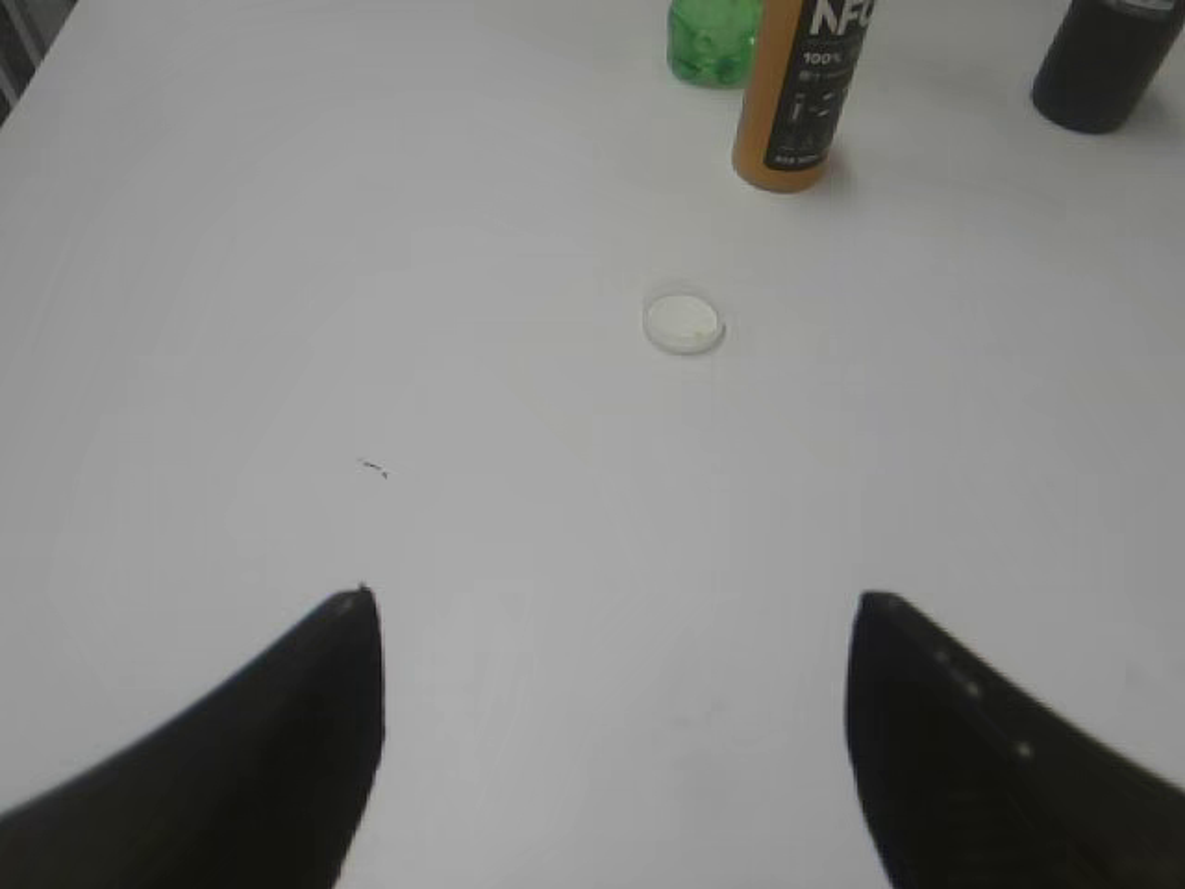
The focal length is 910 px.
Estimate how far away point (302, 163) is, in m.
0.485
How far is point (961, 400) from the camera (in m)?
0.420
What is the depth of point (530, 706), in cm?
32.5
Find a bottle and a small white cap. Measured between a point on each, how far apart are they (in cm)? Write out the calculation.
Bottle: pixel (808, 37), depth ≈ 42.1 cm
Small white cap: pixel (680, 323), depth ≈ 43.9 cm
Difference across the image ≈ 14.1 cm
Depth difference = 43.9 − 42.1 = 1.8 cm
Total distance = √(difference across the image² + depth difference²) = √(14.1² + 1.8²) = 14.2 cm
